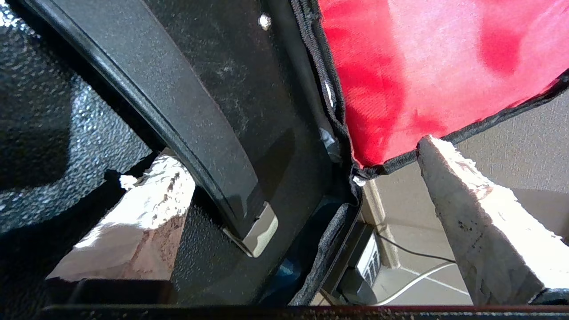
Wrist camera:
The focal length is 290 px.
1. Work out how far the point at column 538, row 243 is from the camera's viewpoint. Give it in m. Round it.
About 0.06 m
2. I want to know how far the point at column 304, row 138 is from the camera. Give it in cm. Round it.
About 21 cm
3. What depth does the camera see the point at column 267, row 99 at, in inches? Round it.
About 7 in
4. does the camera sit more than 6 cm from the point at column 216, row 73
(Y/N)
Y
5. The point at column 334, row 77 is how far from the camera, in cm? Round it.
About 20 cm
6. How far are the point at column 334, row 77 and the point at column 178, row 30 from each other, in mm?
About 107 mm
